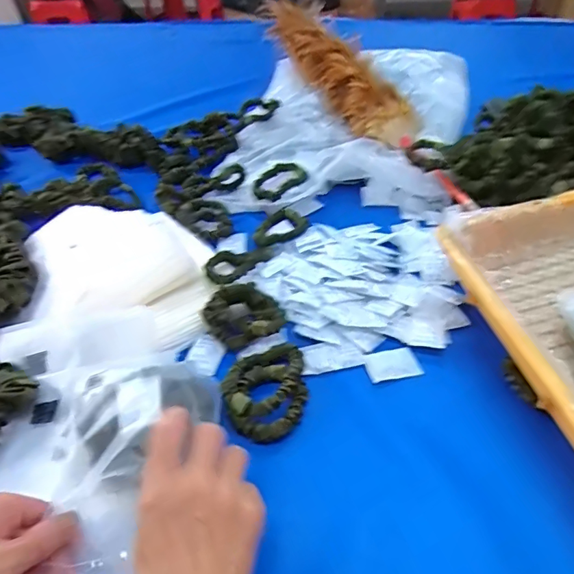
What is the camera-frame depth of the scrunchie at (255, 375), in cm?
41.8
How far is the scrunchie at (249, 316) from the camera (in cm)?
46.3
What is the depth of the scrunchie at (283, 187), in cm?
65.0
